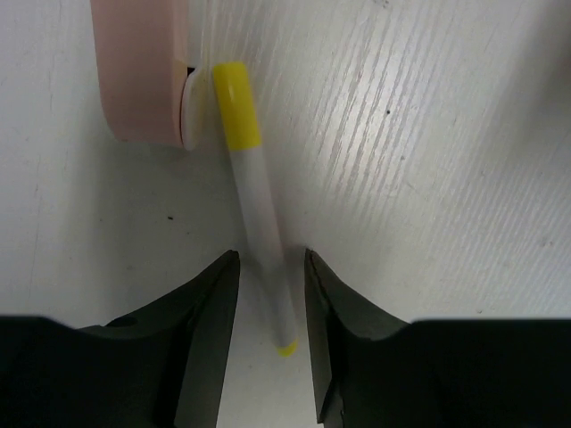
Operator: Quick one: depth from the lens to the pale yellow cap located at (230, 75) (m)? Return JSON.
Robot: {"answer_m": 0.125}
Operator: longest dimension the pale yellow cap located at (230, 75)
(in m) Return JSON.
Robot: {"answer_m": 0.031}
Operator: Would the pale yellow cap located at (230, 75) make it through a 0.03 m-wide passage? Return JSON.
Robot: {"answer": true}
